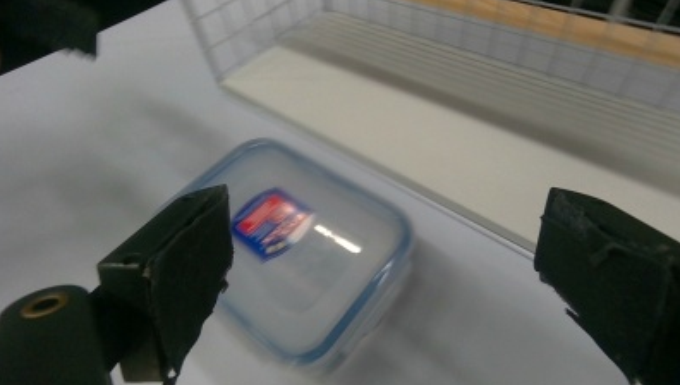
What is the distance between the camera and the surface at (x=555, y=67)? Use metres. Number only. 0.295
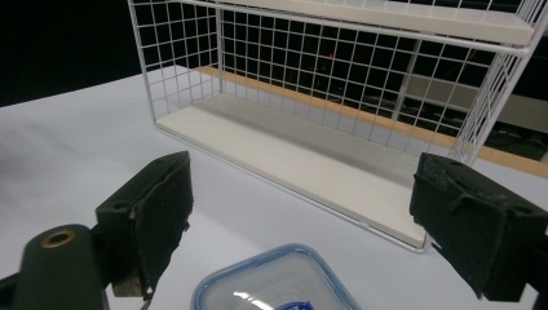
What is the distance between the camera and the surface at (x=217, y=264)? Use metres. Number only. 0.248
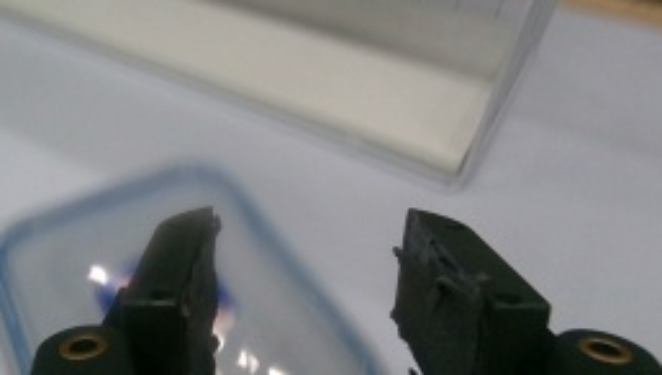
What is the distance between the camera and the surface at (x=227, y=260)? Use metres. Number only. 0.242
